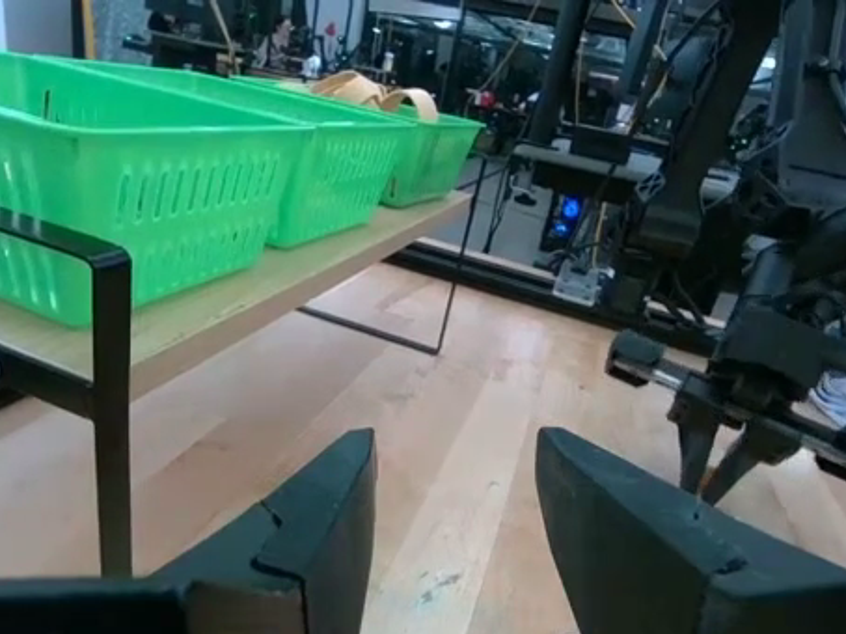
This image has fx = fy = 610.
Query: If the end effector should aim straight at the basket @ (82, 148), what in-plane move is needed?
1. right by 8 centimeters, then down by 5 centimeters
2. left by 8 centimeters, then up by 5 centimeters
3. right by 8 centimeters, then up by 5 centimeters
4. left by 8 centimeters, then down by 5 centimeters
Result: 2. left by 8 centimeters, then up by 5 centimeters
Query: if the hand moves 9 centimeters straight ahead, does it still fall short of the basket @ (82, 148)
1. Yes
2. No
Result: 2. No
